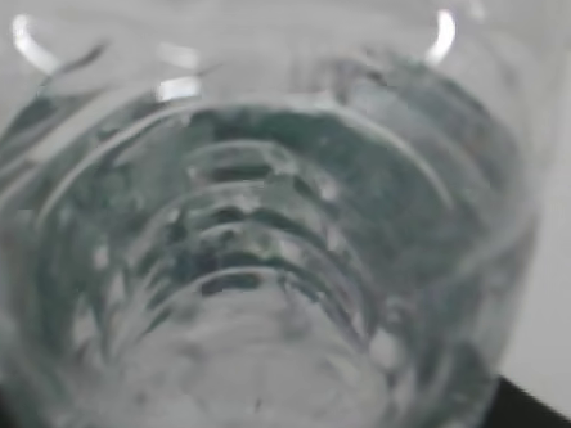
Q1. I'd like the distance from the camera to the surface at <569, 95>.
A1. About 39.8 cm

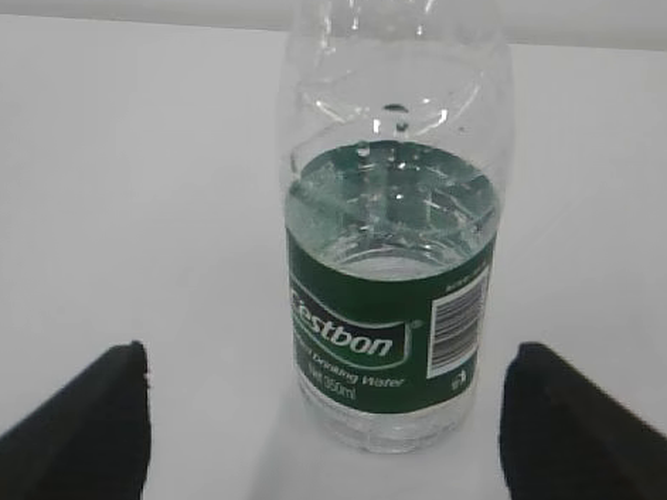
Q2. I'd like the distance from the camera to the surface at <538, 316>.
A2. About 26.9 cm

